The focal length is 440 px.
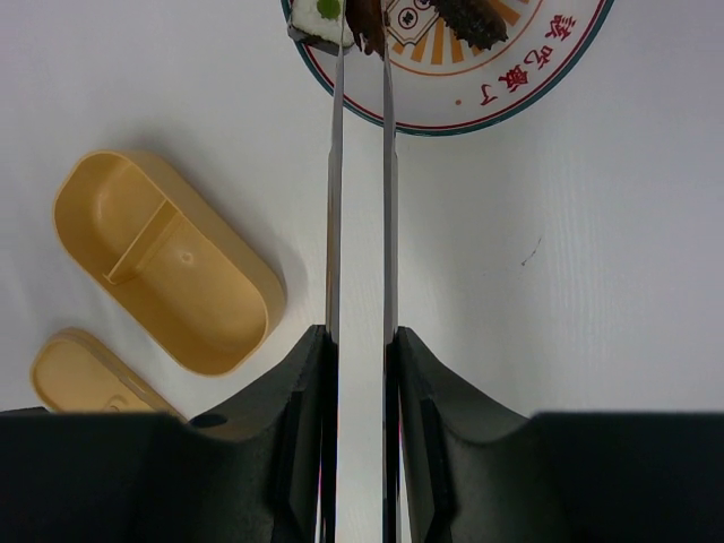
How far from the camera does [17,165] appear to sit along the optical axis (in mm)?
377

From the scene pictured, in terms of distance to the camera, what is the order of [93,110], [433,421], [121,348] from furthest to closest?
[121,348] > [93,110] > [433,421]

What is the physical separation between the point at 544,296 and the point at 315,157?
0.195 meters

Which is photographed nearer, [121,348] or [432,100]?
[432,100]

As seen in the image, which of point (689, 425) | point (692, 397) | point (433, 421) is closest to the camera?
point (689, 425)

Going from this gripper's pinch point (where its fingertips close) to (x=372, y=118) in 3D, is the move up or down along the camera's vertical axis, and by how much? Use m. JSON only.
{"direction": "up", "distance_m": 0.122}

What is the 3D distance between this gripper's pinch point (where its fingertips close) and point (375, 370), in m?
0.226

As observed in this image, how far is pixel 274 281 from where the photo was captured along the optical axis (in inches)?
13.42

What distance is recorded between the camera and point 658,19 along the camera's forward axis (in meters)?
0.258

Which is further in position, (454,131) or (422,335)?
(422,335)

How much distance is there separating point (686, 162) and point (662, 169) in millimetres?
14

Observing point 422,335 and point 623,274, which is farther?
point 422,335

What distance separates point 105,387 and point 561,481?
1.584 ft

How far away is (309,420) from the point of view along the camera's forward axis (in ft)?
0.298

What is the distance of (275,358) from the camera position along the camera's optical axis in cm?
38.3

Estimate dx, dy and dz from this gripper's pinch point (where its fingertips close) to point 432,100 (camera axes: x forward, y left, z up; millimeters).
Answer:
(139, -45, 134)

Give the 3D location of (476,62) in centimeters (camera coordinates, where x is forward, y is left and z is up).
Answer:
(28.0, -7.0, 13.6)

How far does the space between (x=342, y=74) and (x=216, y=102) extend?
10.3cm

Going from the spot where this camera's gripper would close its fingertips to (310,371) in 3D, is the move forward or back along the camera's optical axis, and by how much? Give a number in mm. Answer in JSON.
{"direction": "back", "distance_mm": 48}

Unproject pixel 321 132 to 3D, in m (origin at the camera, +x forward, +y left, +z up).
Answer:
(0.317, 0.032, 0.103)

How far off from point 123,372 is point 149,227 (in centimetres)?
16.3

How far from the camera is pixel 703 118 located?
0.269m

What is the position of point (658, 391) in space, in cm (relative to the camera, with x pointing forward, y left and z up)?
(32.5, -21.7, -8.6)

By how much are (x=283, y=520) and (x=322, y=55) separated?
0.283 metres

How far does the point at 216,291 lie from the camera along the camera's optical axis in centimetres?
37.2

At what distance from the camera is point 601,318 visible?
317mm

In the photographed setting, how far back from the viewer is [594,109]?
0.915 feet
